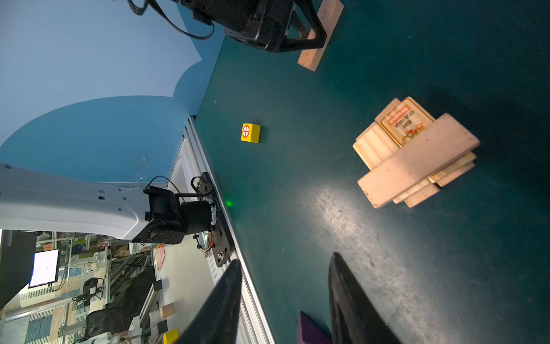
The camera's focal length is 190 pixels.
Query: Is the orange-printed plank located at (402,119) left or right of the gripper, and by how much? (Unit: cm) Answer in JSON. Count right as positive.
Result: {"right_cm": 10.3}
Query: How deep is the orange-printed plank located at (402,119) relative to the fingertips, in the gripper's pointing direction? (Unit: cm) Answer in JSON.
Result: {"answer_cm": 8.9}
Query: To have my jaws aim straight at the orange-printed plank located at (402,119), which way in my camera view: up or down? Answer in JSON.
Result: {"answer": "up"}
